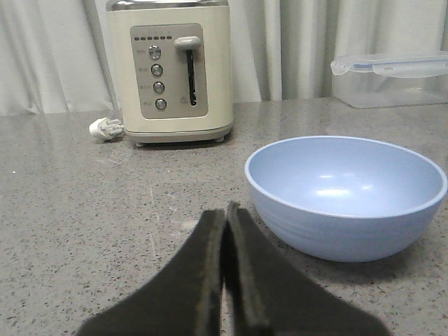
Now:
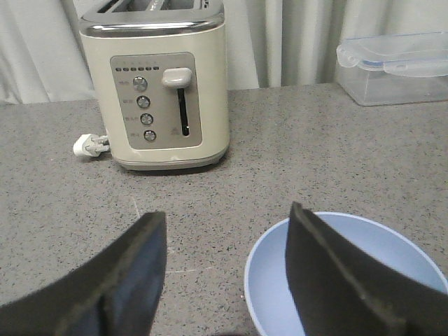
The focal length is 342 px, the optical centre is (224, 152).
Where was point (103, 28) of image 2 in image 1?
[126, 3]
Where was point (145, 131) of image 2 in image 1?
[157, 100]
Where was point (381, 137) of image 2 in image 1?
[376, 125]
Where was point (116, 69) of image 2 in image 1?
[135, 39]
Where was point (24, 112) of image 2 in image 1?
[45, 118]
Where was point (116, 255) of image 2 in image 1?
on the gripper
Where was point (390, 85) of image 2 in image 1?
[381, 86]
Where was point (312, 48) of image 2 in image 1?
[309, 65]
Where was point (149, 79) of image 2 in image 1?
[163, 47]
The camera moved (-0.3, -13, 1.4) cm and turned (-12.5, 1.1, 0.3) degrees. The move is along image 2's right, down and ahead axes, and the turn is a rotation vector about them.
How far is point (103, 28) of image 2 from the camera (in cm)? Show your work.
Match in image 1: (126, 3)
Lens distortion: small
With the camera's turn undone = (126, 3) rotated by (12.5, -1.1, -0.3) degrees = (104, -98)
Shift in y = -98 - 28 = -126 px
Pixels from centre = -98 - 152 = -250 px
Depth = (focal length * move down - pixels from centre * move ahead) / shift = (342 * (-13) - (-250) * 1.4) / (-126) = (-4446 - (-350)) / (-126) = -4096 / (-126) = 32.5 cm
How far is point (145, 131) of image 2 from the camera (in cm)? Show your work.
Match in image 1: (157, 100)
Lens distortion: small
With the camera's turn undone = (157, 100) rotated by (12.5, -1.1, -0.3) degrees = (145, 20)
Shift in y = 20 - 131 = -111 px
Pixels from centre = 20 - 152 = -132 px
Depth = (focal length * move down - pixels from centre * move ahead) / shift = (342 * (-13) - (-132) * 1.4) / (-111) = (-4446 - (-184.8)) / (-111) = -4261.2 / (-111) = 38.4 cm
